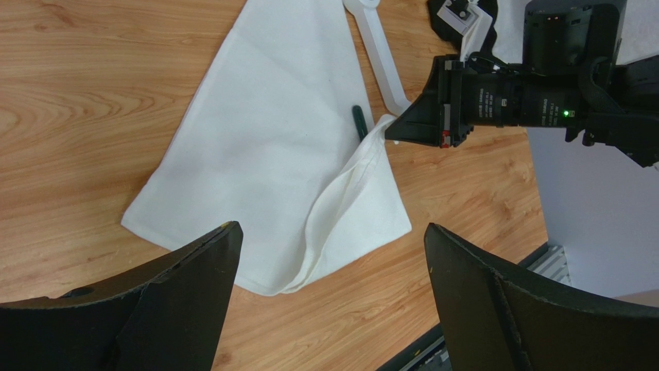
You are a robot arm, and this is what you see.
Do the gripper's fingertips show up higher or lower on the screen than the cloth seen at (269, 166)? lower
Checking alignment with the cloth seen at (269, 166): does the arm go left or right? left
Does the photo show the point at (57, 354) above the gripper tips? no
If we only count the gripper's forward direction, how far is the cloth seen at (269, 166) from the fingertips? roughly 18.6 cm
